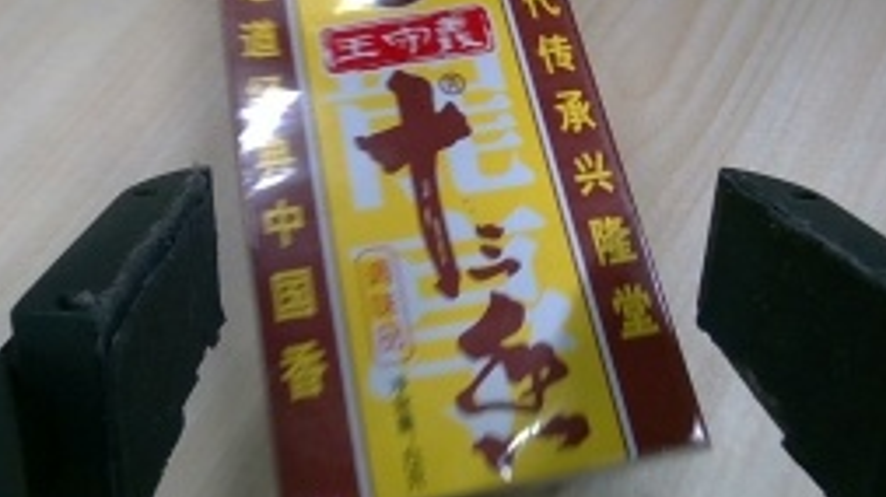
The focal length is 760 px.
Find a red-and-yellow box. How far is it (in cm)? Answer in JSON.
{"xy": [474, 365], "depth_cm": 10.5}
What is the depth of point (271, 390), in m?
0.104
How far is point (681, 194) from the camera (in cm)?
14.3
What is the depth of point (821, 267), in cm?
7.6
